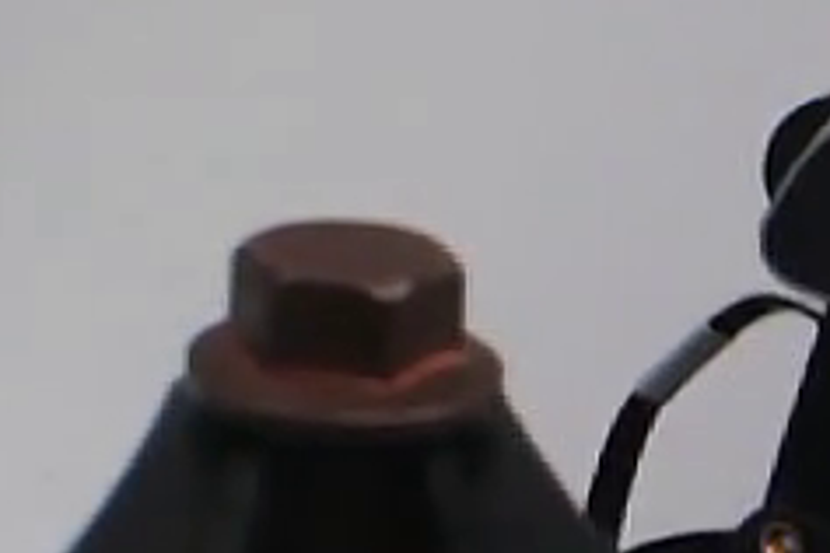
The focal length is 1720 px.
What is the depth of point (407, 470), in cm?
10.1
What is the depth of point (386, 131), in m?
0.755
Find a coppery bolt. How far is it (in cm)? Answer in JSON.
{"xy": [341, 299], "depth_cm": 10.4}
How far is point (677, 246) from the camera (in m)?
0.708
